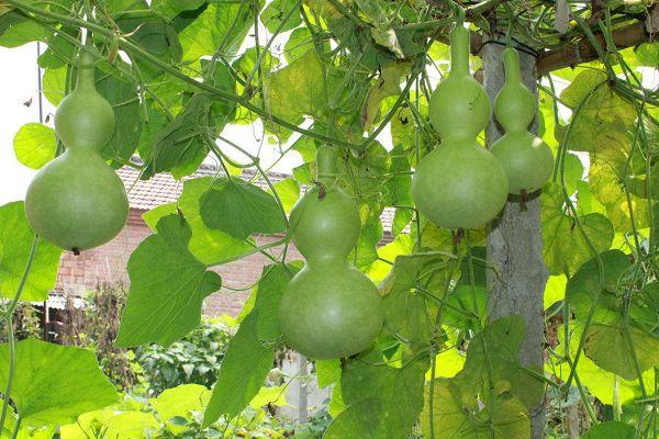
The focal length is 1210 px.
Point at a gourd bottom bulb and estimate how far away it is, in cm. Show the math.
Position in the image: (77, 201)
Opposite edges: (25, 200), (127, 203)
Size in the image = √((127 - 25)² + (203 - 200)²) = 102 px
True size ≈ 12.6 cm
Distance from the camera = focal length · true size / size in the image = 1210 · 12.6 / 102 = 149.5 cm
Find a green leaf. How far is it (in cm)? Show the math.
Position in the image: (165, 286)
Opposite edges: (149, 341), (182, 218)
Size in the image = √((182 - 149)² + (341 - 218)²) = 127 px
True size ≈ 20.1 cm
Distance from the camera = focal length · true size / size in the image = 1210 · 20.1 / 127 = 191.5 cm
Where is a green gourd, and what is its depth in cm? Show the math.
Position in the image: (327, 276)
Opposite edges: (323, 146), (332, 357)
Size in the image = √((332 - 323)² + (357 - 146)²) = 211 px
True size ≈ 28.0 cm
Distance from the camera = focal length · true size / size in the image = 1210 · 28.0 / 211 = 160.6 cm
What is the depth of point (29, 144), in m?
2.190
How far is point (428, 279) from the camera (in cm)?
213.3
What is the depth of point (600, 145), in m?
2.126
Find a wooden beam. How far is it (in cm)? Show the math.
Position in the image: (588, 49)
Opposite edges: (537, 66), (645, 31)
Size in the image = √((645 - 537)² + (66 - 31)²) = 114 px
True size ≈ 19.2 cm
Distance from the camera = focal length · true size / size in the image = 1210 · 19.2 / 114 = 203.8 cm
